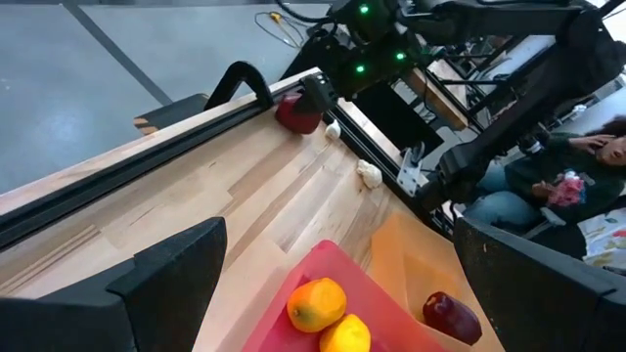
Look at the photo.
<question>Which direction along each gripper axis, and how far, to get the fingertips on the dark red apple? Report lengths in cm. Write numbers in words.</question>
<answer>nineteen centimetres to the right, thirty centimetres down, twenty-seven centimetres forward</answer>
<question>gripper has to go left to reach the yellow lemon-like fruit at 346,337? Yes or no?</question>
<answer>no</answer>
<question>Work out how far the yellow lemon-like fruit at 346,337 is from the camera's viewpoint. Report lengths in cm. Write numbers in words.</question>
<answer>thirty-four centimetres</answer>
